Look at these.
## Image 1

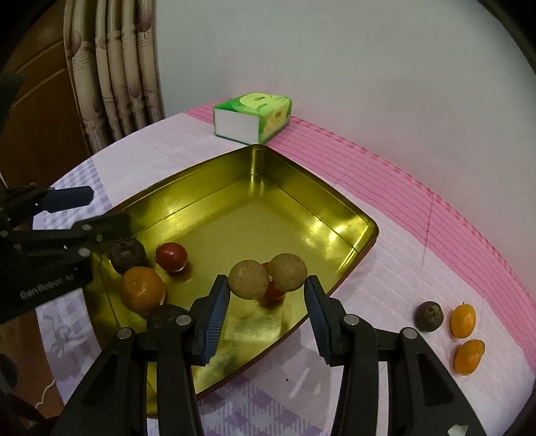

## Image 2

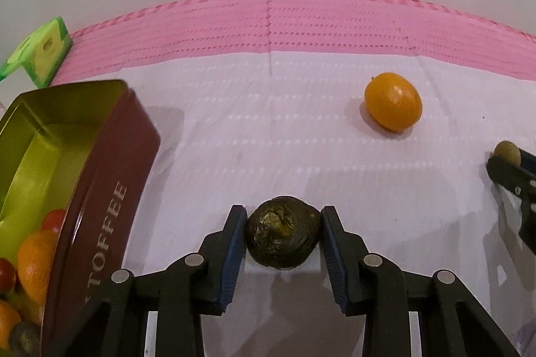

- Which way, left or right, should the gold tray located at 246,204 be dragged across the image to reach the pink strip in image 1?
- Right.
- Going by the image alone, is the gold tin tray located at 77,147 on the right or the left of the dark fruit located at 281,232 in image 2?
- Left.
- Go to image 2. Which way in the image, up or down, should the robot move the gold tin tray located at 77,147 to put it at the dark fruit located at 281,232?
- Down.
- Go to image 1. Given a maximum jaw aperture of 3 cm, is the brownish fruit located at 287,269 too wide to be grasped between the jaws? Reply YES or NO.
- NO.
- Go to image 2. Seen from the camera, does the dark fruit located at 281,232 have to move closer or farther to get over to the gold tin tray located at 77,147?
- Farther.
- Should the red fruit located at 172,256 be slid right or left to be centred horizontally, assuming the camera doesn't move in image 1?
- Right.
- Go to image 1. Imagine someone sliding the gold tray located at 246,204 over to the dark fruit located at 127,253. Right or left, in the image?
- Left.
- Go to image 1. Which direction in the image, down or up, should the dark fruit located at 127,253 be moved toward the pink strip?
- Up.
